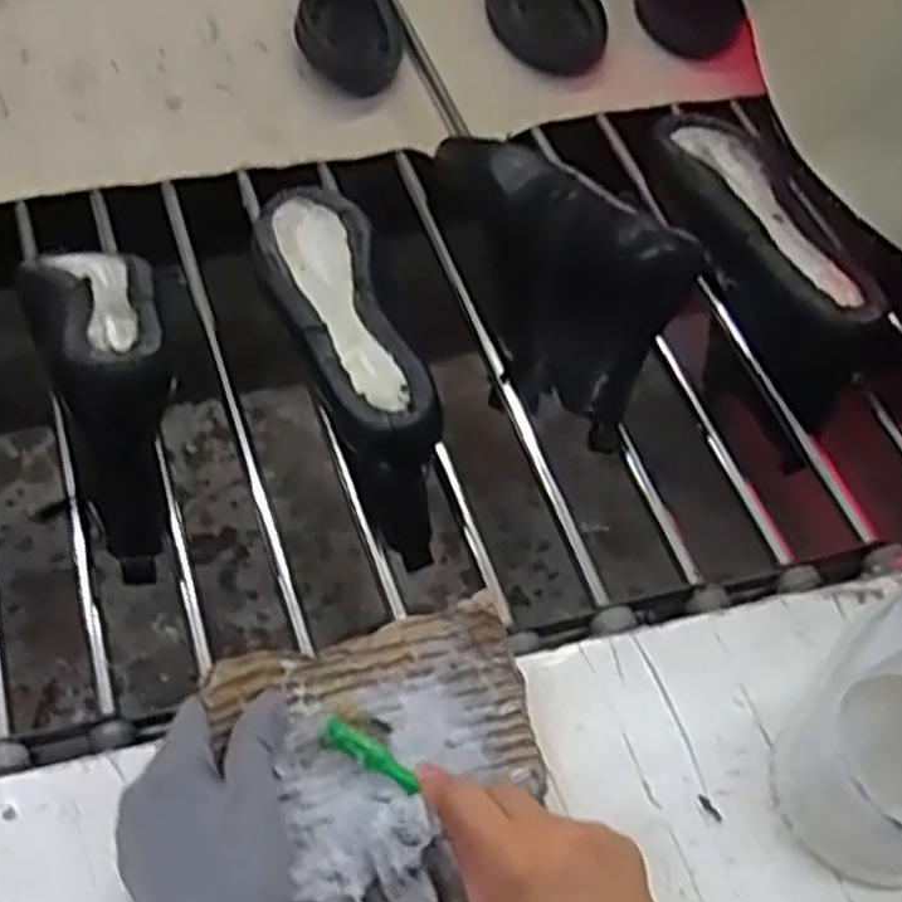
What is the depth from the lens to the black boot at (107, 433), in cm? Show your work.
Edge pixels: (44, 256), (151, 583)
Physical size parallel to the image plane: about 20.4 cm
Size in pixels = sqrt((151 - 44)^2 + (583 - 256)^2) = 344 px
Focal length: about 970 px
Depth = focal length * physical size / size in pixels = 970 * 20.4 / 344 = 57.5 cm
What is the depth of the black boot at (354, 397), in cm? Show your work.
Edge pixels: (275, 193), (432, 561)
Physical size parallel to the image plane: about 26.1 cm
Size in pixels = sqrt((432 - 275)^2 + (561 - 193)^2) = 400 px
Depth = focal length * physical size / size in pixels = 970 * 26.1 / 400 = 63.3 cm
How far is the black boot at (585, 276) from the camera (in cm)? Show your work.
Edge pixels: (434, 157), (687, 301)
Physical size parallel to the image plane: about 18.9 cm
Size in pixels = sqrt((687 - 434)^2 + (301 - 157)^2) = 291 px
Depth = focal length * physical size / size in pixels = 970 * 18.9 / 291 = 63.0 cm
